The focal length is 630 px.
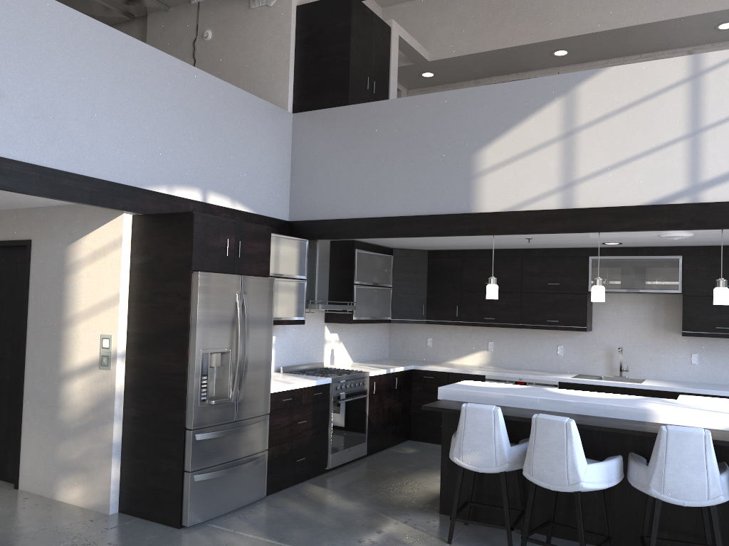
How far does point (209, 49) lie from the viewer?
22.9ft

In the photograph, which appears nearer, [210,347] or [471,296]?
[210,347]

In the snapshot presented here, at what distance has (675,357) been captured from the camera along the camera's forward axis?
668 cm

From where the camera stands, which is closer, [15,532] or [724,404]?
[15,532]

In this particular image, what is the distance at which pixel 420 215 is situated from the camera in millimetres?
5656

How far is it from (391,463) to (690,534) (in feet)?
9.62

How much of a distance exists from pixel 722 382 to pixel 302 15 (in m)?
5.72

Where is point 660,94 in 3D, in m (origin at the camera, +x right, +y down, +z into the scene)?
(2.22, -1.41, 4.73)

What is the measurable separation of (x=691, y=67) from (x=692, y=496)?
10.0 feet

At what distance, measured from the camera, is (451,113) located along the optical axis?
555 centimetres

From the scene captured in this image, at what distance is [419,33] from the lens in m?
7.86

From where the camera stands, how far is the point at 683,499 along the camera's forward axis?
3.55 meters

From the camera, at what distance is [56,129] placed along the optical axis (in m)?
4.14

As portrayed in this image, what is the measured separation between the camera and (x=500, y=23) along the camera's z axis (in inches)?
290

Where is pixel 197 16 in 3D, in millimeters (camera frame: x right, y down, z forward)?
(-1875, -2993, 7091)

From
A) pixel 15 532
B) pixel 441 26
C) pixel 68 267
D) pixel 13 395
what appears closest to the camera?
pixel 15 532

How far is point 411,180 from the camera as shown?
18.8 feet

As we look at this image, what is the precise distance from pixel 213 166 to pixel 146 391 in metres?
2.01

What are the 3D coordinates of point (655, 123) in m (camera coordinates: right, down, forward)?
(2.18, -1.20, 4.74)

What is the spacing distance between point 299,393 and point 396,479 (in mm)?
1232

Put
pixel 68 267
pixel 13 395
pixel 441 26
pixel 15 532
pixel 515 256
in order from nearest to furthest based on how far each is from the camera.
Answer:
pixel 15 532, pixel 68 267, pixel 13 395, pixel 515 256, pixel 441 26

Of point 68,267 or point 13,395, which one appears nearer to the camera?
point 68,267

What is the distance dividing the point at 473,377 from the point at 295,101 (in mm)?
3553
